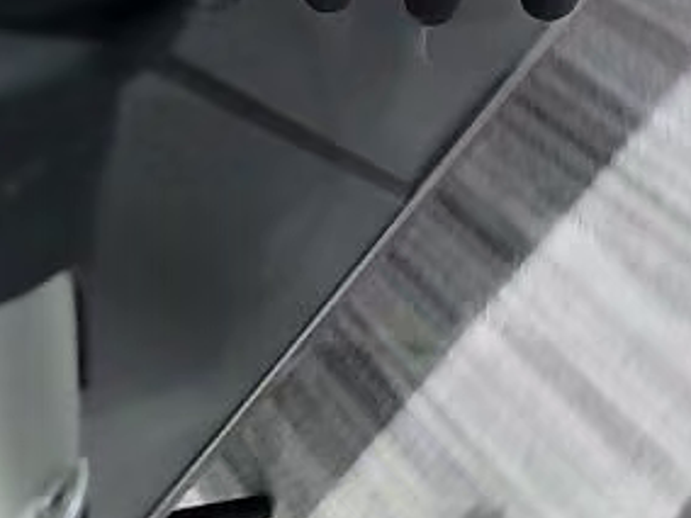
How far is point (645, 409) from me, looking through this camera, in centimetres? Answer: 57.6 centimetres
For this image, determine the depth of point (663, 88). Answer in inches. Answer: 24.0 inches
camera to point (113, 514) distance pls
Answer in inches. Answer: 19.5 inches
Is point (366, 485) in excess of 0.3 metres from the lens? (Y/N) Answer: Y
